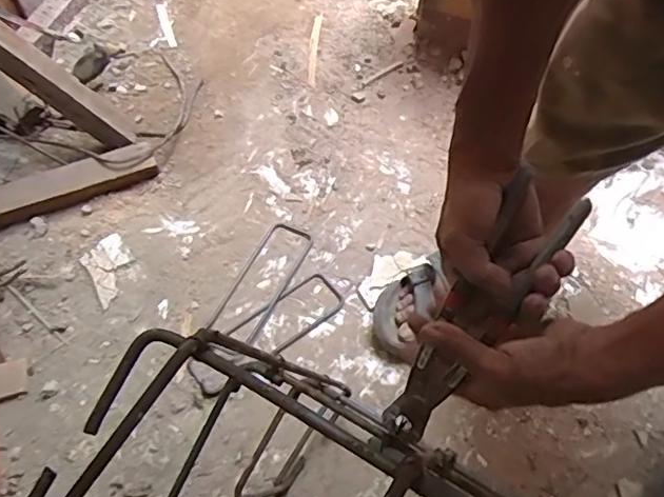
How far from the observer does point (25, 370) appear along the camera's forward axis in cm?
85.2

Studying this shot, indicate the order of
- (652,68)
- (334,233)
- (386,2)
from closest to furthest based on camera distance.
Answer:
1. (652,68)
2. (334,233)
3. (386,2)

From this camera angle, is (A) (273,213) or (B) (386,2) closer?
(A) (273,213)

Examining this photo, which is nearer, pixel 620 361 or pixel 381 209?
pixel 620 361

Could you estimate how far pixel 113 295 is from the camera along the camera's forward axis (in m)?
0.918

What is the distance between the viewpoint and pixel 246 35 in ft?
4.167

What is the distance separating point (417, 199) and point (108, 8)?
0.837 metres

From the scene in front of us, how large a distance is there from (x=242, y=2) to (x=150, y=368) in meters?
0.875

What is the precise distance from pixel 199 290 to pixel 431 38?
2.269 ft

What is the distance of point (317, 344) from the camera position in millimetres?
871

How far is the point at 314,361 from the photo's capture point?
85.7cm

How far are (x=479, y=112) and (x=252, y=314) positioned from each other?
57.1 centimetres

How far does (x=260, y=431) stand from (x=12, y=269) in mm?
477

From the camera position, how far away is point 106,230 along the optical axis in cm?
98.9

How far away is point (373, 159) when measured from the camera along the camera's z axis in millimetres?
1072

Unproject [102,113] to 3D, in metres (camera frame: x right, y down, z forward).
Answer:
(-0.389, -0.230, 1.010)

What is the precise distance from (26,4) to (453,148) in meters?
1.158

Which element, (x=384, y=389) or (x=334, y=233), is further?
(x=334, y=233)

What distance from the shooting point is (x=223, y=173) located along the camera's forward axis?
41.68 inches

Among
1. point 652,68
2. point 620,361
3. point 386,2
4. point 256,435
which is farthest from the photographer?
point 386,2

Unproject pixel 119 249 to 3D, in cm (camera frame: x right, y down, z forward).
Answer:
(-34.3, 0.1, 96.3)

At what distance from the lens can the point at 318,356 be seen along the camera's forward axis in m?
0.861

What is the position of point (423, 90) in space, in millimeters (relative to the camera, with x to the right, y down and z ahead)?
(181, -314, 1155)
